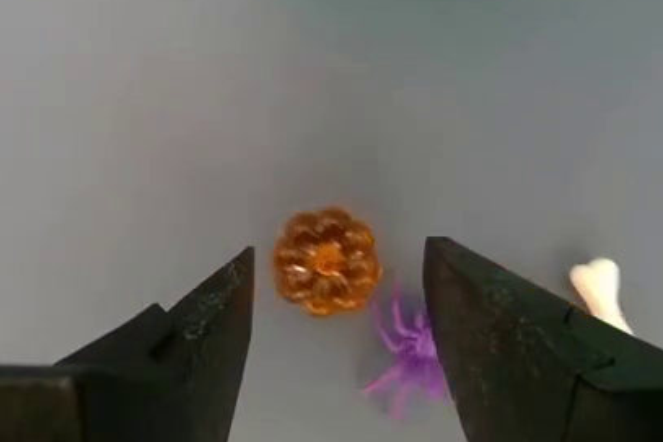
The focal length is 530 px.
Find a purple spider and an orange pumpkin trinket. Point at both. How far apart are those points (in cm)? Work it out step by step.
Purple spider: pixel (416, 374), depth ≈ 12.3 cm
Orange pumpkin trinket: pixel (326, 261), depth ≈ 11.7 cm
Difference in the image plane ≈ 3.5 cm
Depth difference = 12.3 − 11.7 = 0.6 cm
Straight-line distance = √(difference in the image plane² + depth difference²) = √(3.5² + 0.6²) = 3.6 cm
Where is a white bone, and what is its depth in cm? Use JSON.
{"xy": [597, 276], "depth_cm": 11.8}
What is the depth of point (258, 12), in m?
0.12
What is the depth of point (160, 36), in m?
0.12
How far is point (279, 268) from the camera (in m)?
0.12
